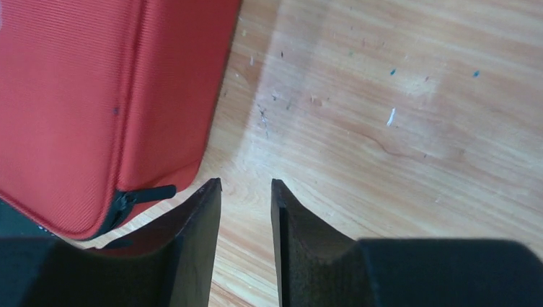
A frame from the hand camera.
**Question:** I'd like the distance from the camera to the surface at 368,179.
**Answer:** About 22.2 cm from the camera.

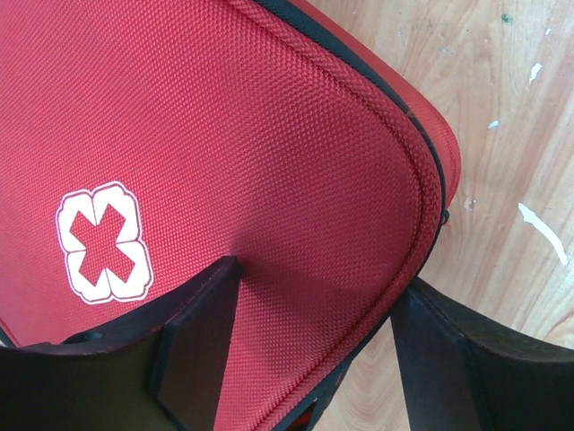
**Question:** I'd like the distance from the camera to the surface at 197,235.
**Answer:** About 15.0 cm from the camera.

